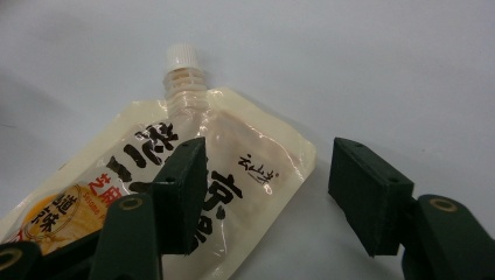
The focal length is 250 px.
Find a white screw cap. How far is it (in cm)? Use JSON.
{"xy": [181, 57], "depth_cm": 14.9}
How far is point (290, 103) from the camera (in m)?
0.136
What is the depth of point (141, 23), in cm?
17.6
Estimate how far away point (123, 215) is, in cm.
6.2
